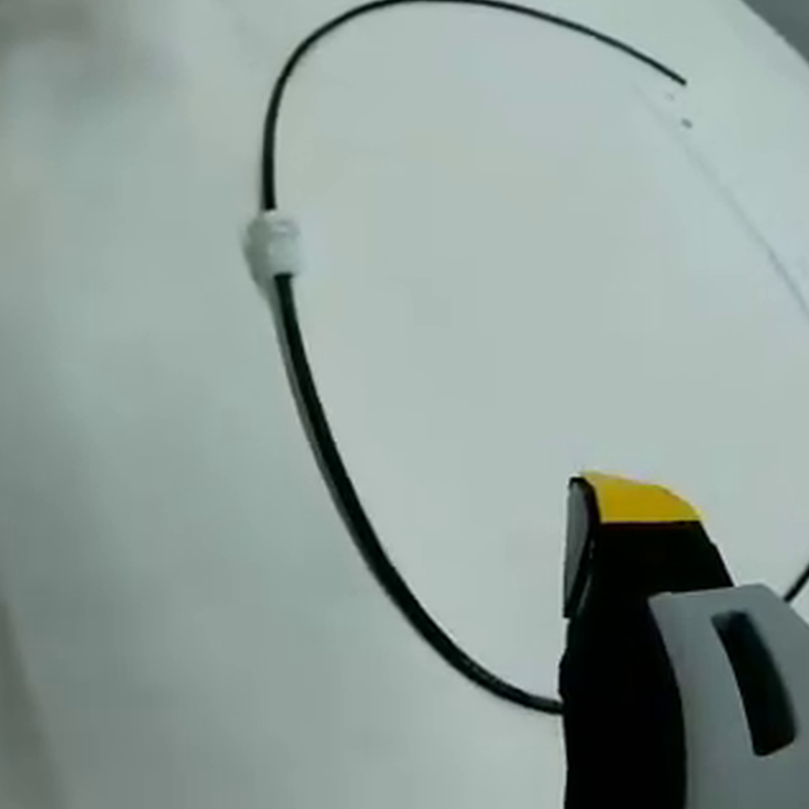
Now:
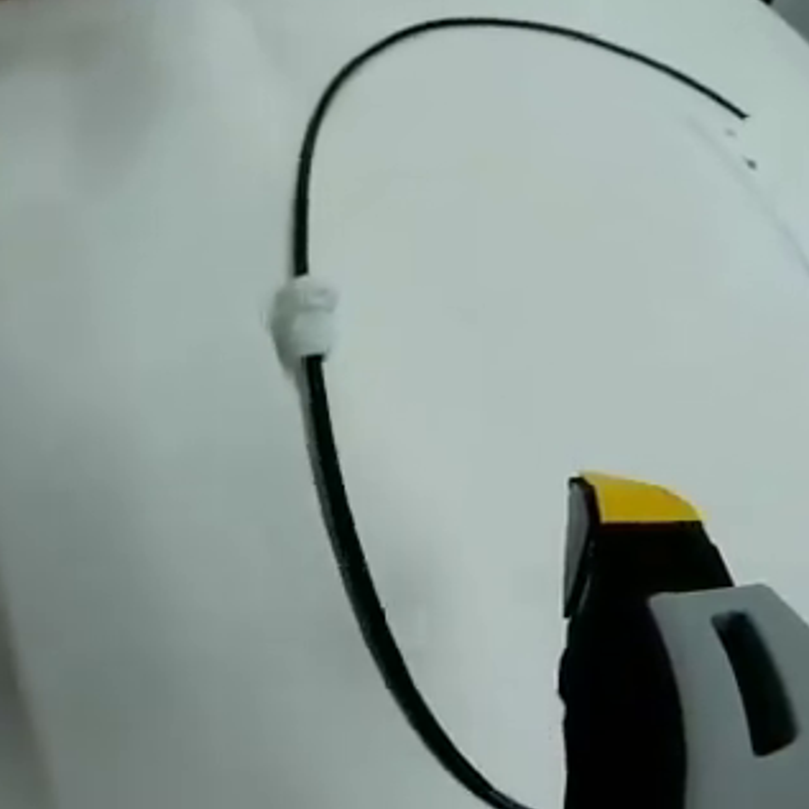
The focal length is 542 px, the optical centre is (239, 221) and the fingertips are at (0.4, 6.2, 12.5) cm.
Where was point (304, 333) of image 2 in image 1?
[274, 257]
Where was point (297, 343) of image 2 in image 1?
[268, 264]
